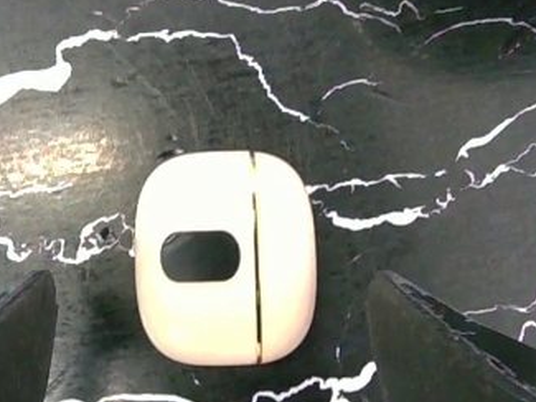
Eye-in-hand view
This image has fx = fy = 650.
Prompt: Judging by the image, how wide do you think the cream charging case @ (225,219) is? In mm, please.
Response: About 44mm

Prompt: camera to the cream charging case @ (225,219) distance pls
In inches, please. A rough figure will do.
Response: About 6in

